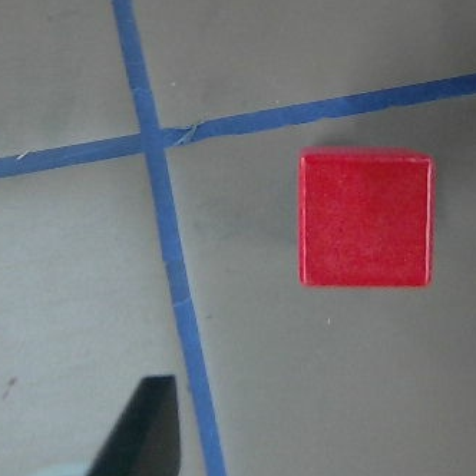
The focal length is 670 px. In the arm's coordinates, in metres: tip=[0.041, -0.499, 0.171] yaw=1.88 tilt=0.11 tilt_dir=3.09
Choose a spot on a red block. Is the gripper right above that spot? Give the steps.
Red block: pixel (363, 197)
Where the gripper would land: (338, 259)
Error right in the image ~ 0.006 m
Error up in the image ~ 0.038 m
Image right, in the arm's axes = (cos(yaw), sin(yaw)) = (cos(1.88), sin(1.88)) = (-0.304, 0.953)
Image up, in the arm's axes = (-sin(yaw), cos(yaw)) = (-0.953, -0.304)
Move = error right * image right + error up * image up = 0.006 * (-0.304, 0.953) + 0.038 * (-0.953, -0.304) = (-0.038, -0.006) m
New position = tip + move = (0.041, -0.499) + (-0.038, -0.006) = (0.003, -0.505) m
Length of the move = sqrt((-0.038)**2 + (-0.006)**2) = 0.038 m
Lined up (within 0.02 m)? 0.038 >= 0.02, so no
